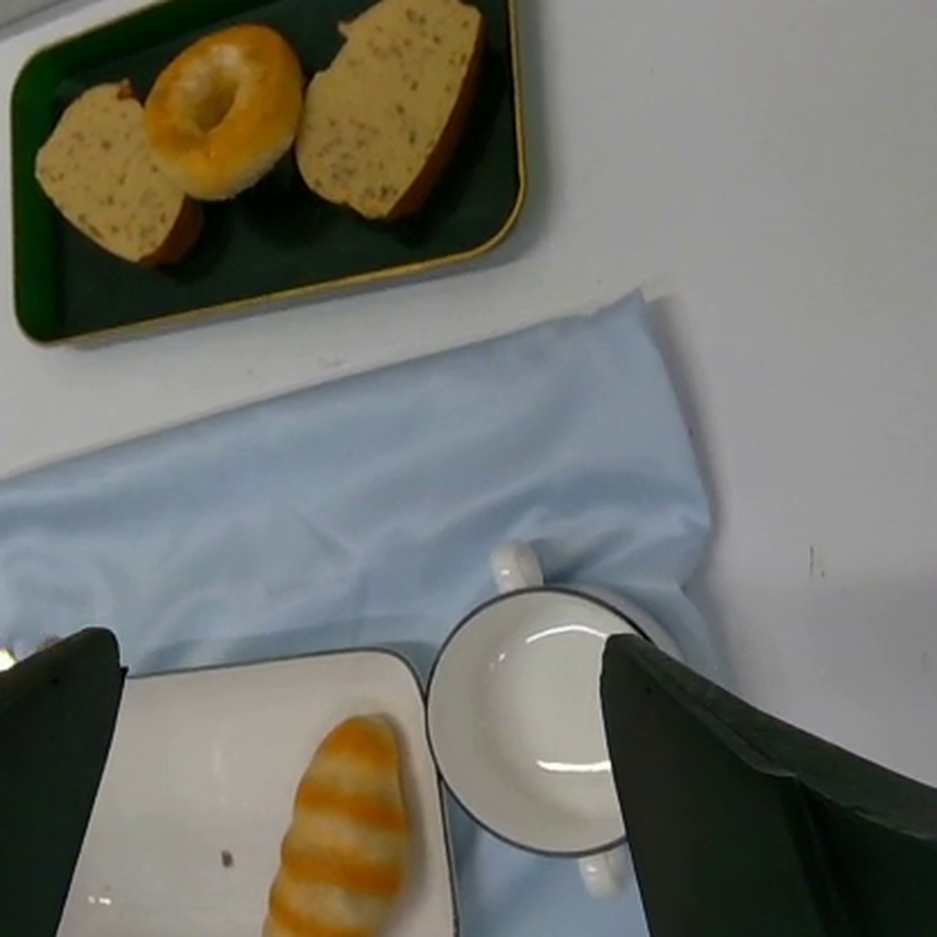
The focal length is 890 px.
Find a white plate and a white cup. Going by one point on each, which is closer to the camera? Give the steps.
White plate: pixel (213, 748), depth ≈ 46.2 cm
White cup: pixel (514, 691), depth ≈ 39.2 cm
Compare the depths: 39.2 < 46.2
Closer: white cup
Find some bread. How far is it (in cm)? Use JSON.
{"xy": [383, 118], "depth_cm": 41.6}
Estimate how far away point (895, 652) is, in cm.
34.9
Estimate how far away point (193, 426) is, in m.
0.483
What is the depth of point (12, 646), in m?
0.542
